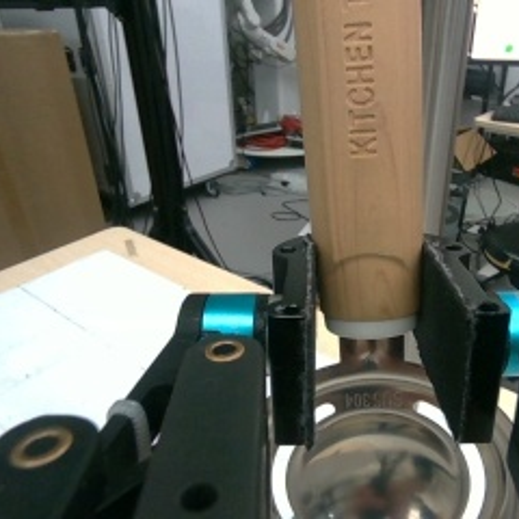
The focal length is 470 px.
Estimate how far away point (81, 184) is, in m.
1.900
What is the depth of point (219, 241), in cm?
211.1
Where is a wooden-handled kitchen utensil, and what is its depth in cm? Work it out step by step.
Pixel: (357, 163)
Opposite edges: (308, 171), (423, 167)
Size in pixels = sqrt((423 - 308)**2 + (171 - 167)**2) = 115 px
Actual size ~ 2.5 cm
Distance = focal length * actual size / size in pixels = 470 * 2.5 / 115 = 10.2 cm
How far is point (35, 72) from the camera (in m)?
1.651
